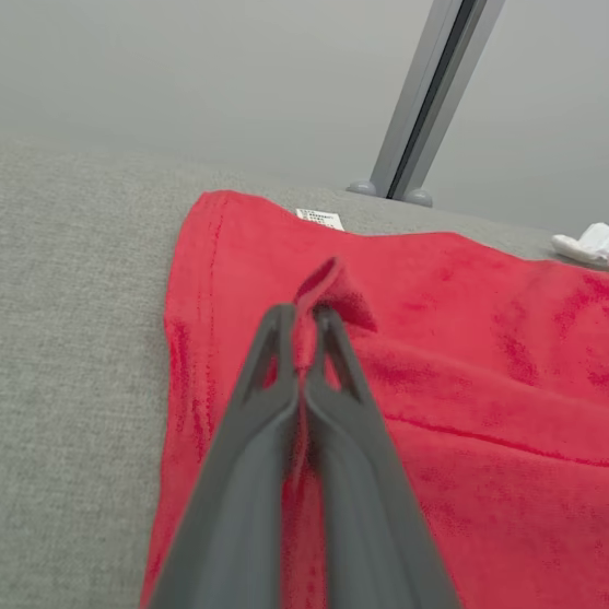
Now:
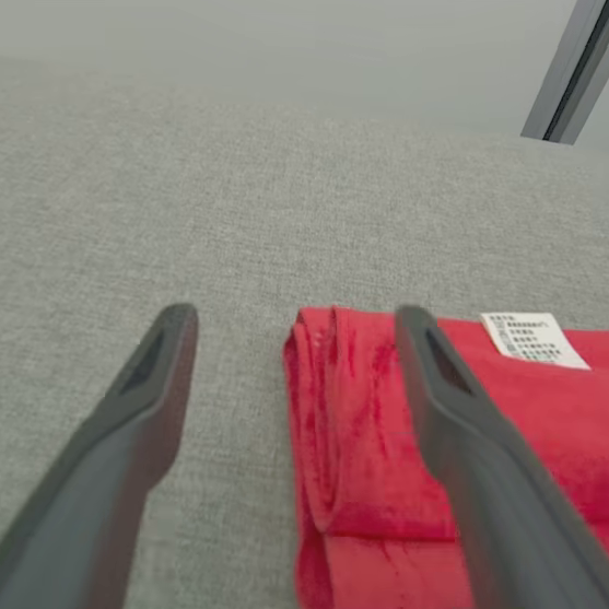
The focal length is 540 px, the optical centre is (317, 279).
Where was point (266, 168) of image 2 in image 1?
[26, 253]
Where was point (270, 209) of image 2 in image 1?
[14, 312]
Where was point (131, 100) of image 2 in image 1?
out of view
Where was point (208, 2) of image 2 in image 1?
[29, 31]
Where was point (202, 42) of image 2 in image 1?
[26, 73]
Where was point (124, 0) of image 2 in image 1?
out of view
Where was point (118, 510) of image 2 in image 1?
on the gripper
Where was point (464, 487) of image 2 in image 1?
on the gripper
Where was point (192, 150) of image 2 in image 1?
out of view
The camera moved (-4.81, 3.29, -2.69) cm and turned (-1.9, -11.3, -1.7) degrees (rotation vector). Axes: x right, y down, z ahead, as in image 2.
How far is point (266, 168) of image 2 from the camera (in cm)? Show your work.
Match in image 1: (26, 253)
Lens distortion: small
With the camera's turn undone = (26, 253) rotated by (1.9, 11.3, 1.7) degrees = (152, 231)
Disparity in x = 152 - 266 = -114 px
Pixels from centre = 152 - 317 = -165 px
Depth = (focal length * move right - pixels from centre * move ahead) / disparity = (540 * (-4.81) - (-165) * (-2.69)) / (-114) = (-2597.4 - 443.85) / (-114) = -3041.25 / (-114) = 26.7 cm
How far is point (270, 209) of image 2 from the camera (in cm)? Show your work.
Match in image 1: (14, 312)
Lens distortion: small
With the camera's turn undone = (14, 312) rotated by (1.9, 11.3, 1.7) degrees = (141, 285)
Disparity in x = 141 - 270 = -129 px
Pixels from centre = 141 - 317 = -176 px
Depth = (focal length * move right - pixels from centre * move ahead) / disparity = (540 * (-4.81) - (-176) * (-2.69)) / (-129) = (-2597.4 - 473.44) / (-129) = -3070.84 / (-129) = 23.8 cm
